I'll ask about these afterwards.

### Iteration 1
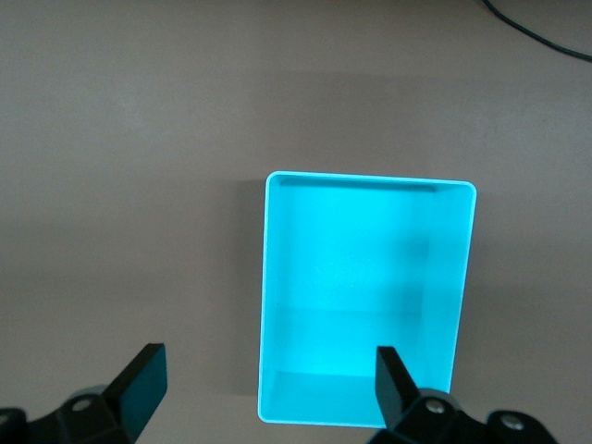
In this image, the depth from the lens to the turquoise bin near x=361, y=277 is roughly 52.5 cm.
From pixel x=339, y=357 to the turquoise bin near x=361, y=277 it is 13.0 cm.
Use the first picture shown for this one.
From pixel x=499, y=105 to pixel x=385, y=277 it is 28.4 cm.

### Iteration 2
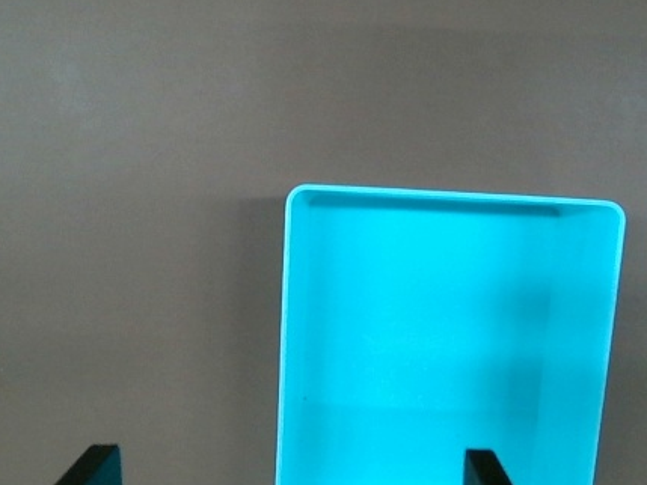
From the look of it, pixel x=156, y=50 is 49.8 cm from the camera.
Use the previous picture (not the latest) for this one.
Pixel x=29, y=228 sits 51.8 cm from the camera.

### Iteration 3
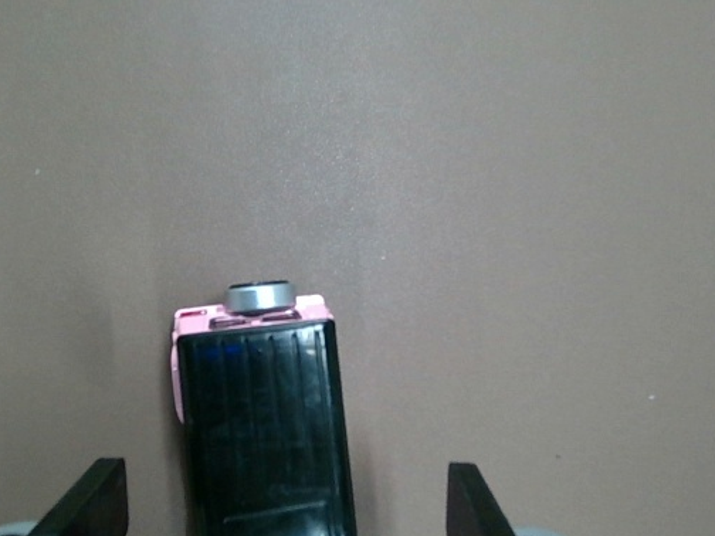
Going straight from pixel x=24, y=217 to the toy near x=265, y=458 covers 11.2 cm.
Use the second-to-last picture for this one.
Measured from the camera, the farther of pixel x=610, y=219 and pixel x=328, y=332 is pixel x=328, y=332.

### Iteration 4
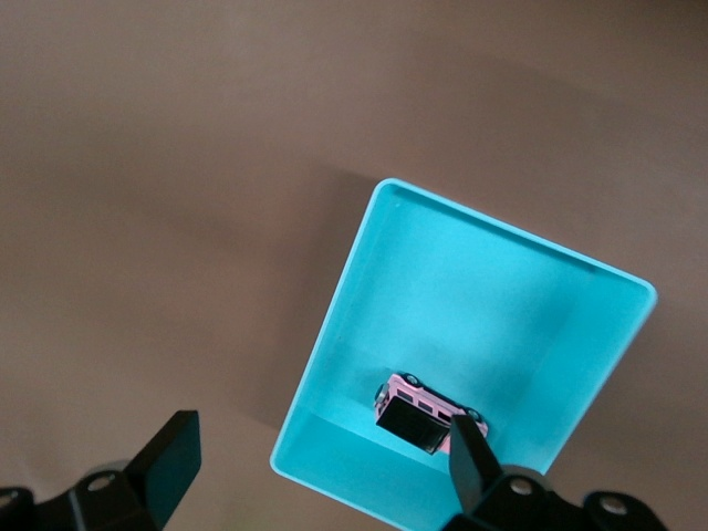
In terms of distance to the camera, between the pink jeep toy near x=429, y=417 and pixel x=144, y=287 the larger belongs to pixel x=144, y=287.
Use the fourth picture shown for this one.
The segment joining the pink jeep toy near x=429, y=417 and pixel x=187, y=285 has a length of 31.7 cm.
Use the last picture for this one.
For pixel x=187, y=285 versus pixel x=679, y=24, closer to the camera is pixel x=679, y=24.
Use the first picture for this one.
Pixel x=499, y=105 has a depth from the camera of 48.4 cm.
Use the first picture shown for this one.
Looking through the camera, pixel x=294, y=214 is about 51.0 cm away.
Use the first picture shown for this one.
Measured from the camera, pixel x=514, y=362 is 54.3 cm away.
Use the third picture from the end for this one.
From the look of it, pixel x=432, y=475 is 53.8 cm from the camera.
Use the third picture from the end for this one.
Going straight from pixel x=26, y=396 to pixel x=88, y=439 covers 6.9 cm.
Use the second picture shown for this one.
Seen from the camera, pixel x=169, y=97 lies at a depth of 50.3 cm.
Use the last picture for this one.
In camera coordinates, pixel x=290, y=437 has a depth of 45.7 cm.
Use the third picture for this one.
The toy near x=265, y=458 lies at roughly 15.6 cm from the camera.
